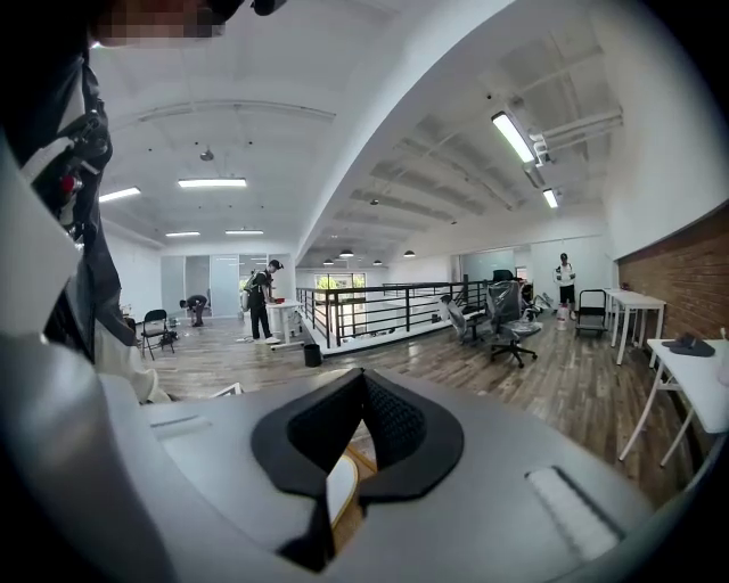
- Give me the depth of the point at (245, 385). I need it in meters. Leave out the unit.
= 1.55
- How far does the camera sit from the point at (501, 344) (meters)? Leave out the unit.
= 2.02
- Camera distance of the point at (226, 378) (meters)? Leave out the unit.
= 1.62
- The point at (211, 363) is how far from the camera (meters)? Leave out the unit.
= 1.91
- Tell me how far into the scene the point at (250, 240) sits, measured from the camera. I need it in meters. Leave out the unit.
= 5.33
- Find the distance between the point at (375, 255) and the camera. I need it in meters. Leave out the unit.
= 6.07
